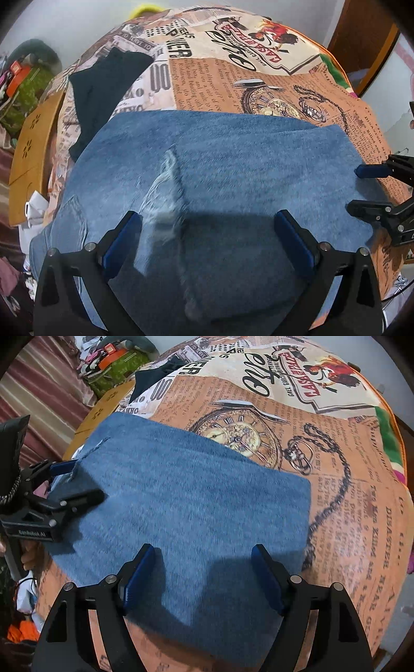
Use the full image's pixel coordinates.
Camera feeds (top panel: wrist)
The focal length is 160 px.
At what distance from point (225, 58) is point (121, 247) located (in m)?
0.347

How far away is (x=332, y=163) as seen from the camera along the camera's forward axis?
153mm

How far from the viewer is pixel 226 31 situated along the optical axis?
339mm

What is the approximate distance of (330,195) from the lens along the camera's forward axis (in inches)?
4.90

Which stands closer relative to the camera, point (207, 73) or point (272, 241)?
point (272, 241)

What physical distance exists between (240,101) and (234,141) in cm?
10.4

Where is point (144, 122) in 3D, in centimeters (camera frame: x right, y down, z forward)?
(-6.8, -5.0, 16.2)

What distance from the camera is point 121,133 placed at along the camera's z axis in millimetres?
153

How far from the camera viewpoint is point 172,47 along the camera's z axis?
0.244 metres

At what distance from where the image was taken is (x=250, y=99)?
228mm

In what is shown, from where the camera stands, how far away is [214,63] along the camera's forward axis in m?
0.244

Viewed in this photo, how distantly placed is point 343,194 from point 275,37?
49.6 centimetres

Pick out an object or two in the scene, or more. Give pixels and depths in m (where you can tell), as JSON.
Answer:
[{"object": "dark folded garment", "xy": [102, 84], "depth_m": 0.302}, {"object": "newspaper-print cover", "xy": [233, 77], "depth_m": 0.246}, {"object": "wooden board", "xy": [31, 145]}]

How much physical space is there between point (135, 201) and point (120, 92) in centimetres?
21.0

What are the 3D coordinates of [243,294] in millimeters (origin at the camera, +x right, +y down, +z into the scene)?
(24, 86, 83)

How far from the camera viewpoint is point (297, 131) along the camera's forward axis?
17.0 centimetres

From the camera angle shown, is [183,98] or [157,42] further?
[157,42]

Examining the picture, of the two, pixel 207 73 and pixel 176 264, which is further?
pixel 207 73
